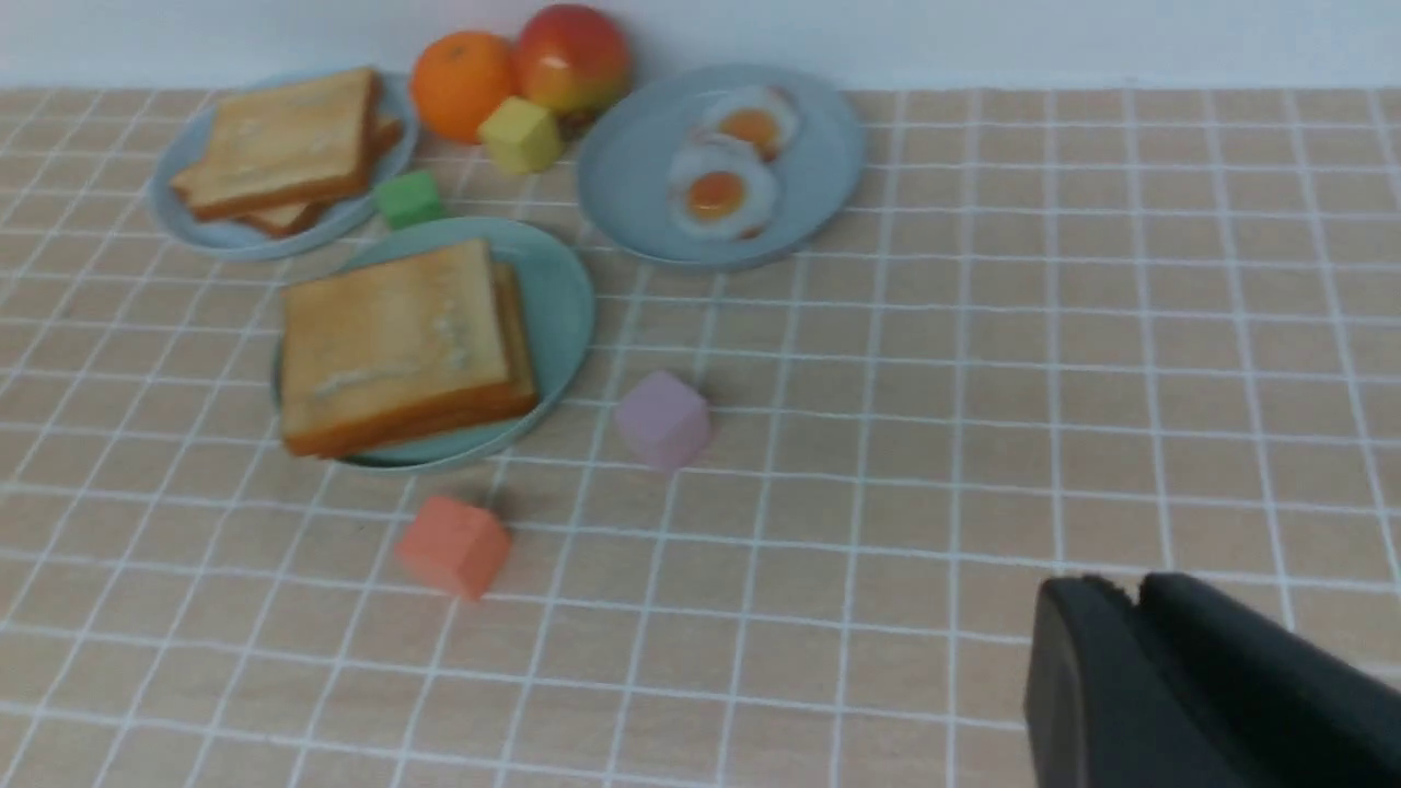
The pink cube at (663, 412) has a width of 48 millimetres.
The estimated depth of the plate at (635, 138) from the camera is 674 millimetres.
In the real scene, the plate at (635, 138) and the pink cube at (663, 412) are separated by 255 millimetres, point to point.
